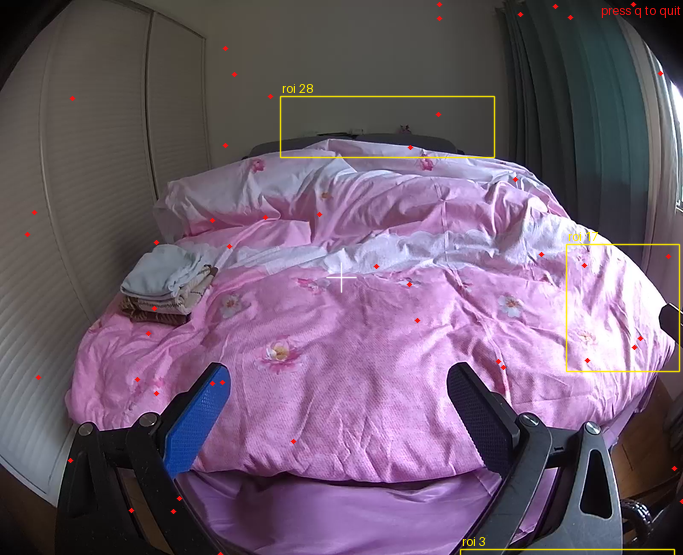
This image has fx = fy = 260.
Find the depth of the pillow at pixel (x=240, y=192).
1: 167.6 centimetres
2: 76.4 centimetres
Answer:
2
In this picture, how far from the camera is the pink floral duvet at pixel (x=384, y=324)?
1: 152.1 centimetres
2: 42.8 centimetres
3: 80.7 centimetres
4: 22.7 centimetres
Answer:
2
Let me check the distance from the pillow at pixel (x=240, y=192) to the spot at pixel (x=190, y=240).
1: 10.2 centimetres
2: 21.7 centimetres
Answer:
2
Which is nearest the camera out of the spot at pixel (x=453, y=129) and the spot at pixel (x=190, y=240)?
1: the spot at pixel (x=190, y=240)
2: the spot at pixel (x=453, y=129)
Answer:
1
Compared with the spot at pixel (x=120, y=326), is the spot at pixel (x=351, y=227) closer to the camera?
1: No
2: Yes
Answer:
1
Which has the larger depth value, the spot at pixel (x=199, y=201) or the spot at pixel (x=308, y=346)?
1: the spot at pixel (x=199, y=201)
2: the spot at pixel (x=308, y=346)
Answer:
1
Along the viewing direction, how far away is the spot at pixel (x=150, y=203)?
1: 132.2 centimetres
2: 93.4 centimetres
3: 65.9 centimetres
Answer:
1
